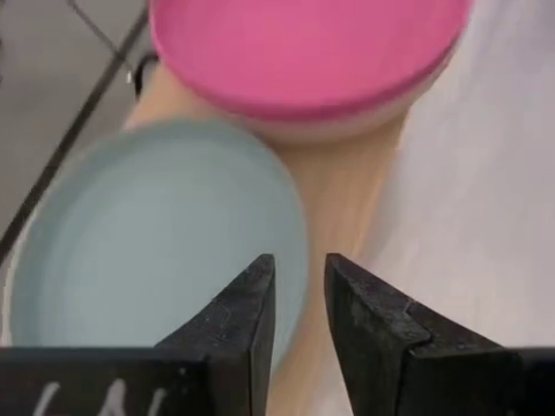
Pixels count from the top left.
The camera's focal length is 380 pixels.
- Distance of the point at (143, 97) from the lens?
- The point at (143, 97) is at a depth of 279 mm.
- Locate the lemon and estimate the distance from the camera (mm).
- I can't see the lemon here.
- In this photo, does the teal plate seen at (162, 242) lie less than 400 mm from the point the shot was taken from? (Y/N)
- Y
